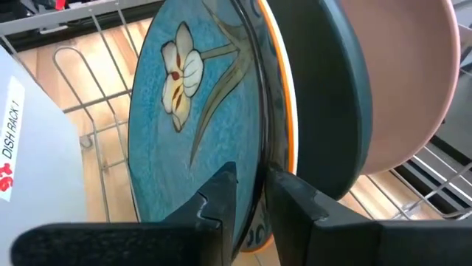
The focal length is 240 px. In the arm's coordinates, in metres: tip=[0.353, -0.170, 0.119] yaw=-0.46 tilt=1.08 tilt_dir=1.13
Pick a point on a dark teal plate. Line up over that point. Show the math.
Dark teal plate: pixel (332, 96)
Going straight down, the gripper lands at: (258, 172)
Offset right in the image: about 0.035 m
Offset up in the image: about 0.028 m
Image right, in the arm's axes = (cos(yaw), sin(yaw)) = (cos(-0.46), sin(-0.46)) = (0.896, -0.444)
Image up, in the arm's axes = (-sin(yaw), cos(yaw)) = (0.444, 0.896)
Move = offset right * image right + offset up * image up = 0.035 * (0.896, -0.444) + 0.028 * (0.444, 0.896) = (0.044, 0.010) m
Goal = tip + move = (0.353, -0.170) + (0.044, 0.010) = (0.397, -0.160) m
Length of the move = sqrt(0.044^2 + 0.010^2) = 0.045 m
Lined up already (within 0.02 m)? 0.045 >= 0.02, so no
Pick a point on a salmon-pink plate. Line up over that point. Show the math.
Salmon-pink plate: pixel (413, 89)
Going straight down, the gripper lands at: (258, 172)
Offset right in the image: about 0.105 m
Offset up in the image: about 0.064 m
Image right, in the arm's axes = (cos(yaw), sin(yaw)) = (cos(-0.46), sin(-0.46)) = (0.896, -0.444)
Image up, in the arm's axes = (-sin(yaw), cos(yaw)) = (0.444, 0.896)
Move = offset right * image right + offset up * image up = 0.105 * (0.896, -0.444) + 0.064 * (0.444, 0.896) = (0.122, 0.011) m
Goal = tip + move = (0.353, -0.170) + (0.122, 0.011) = (0.475, -0.159) m
Length of the move = sqrt(0.122^2 + 0.011^2) = 0.122 m
Lined up already (within 0.02 m)? 0.122 >= 0.02, so no
